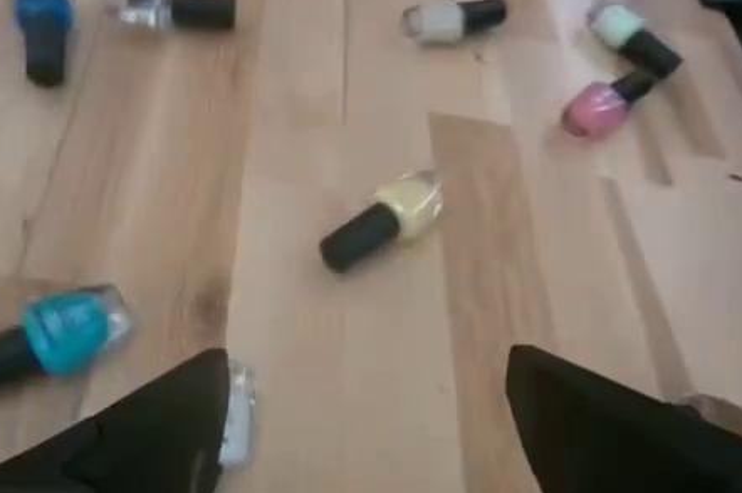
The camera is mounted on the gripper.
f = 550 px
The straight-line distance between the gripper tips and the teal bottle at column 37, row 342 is 11.6 centimetres.
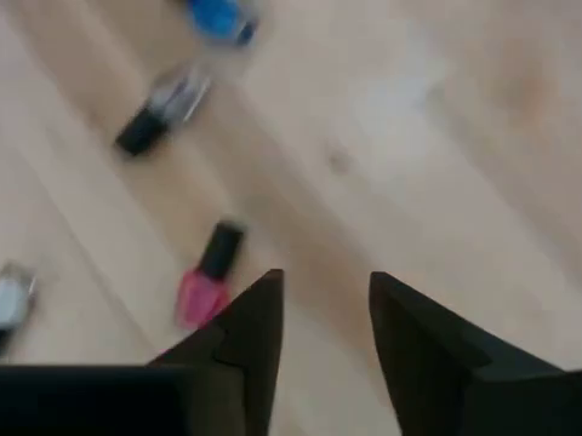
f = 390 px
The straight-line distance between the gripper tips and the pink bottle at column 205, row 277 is 11.3 centimetres.
